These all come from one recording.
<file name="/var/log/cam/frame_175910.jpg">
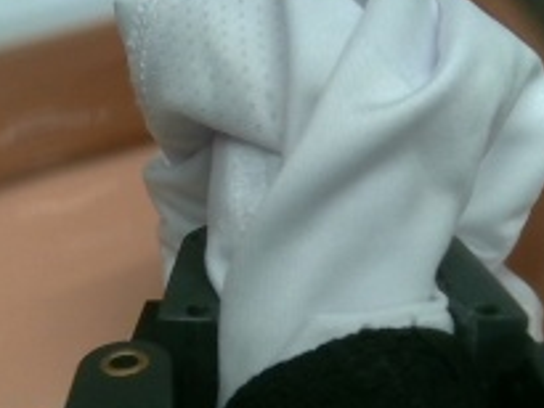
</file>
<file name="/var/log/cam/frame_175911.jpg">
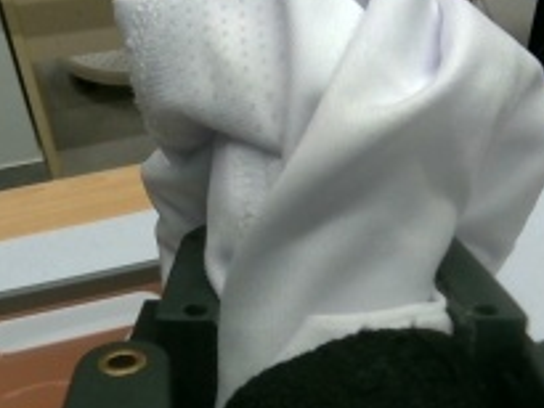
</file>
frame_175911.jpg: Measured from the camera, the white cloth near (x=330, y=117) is 8.0 cm away.
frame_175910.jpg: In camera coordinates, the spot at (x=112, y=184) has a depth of 19.2 cm.
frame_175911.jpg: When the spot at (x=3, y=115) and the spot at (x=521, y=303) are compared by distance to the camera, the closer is the spot at (x=521, y=303).
